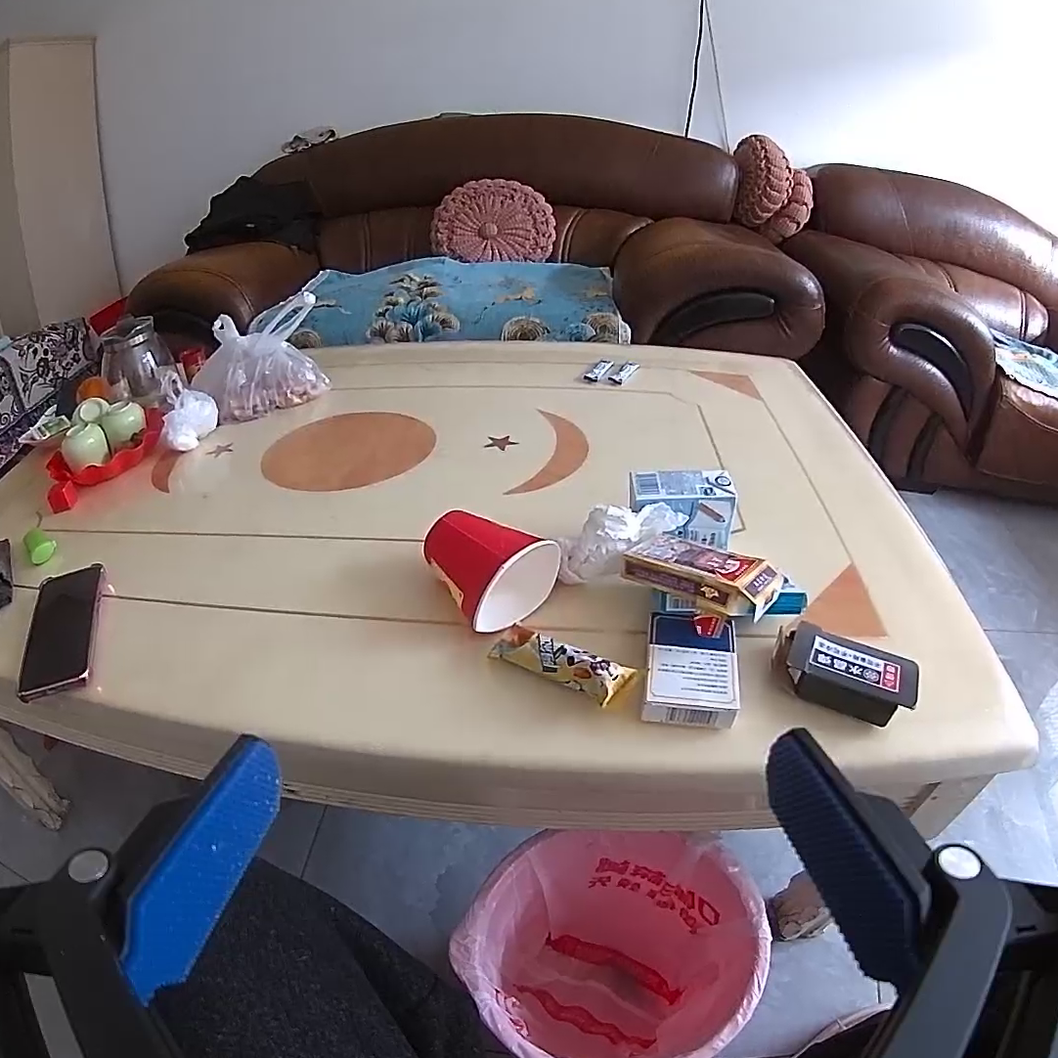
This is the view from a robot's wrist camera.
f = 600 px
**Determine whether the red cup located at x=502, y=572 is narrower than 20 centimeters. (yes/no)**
Yes

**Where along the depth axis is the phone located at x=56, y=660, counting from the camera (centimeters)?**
That's 38.7 centimeters.

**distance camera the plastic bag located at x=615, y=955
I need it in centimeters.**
Depth: 62.3 centimeters.

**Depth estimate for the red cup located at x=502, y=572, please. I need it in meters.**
About 0.412 meters.

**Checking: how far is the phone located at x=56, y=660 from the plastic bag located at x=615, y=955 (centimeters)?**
It's about 68.1 centimeters.

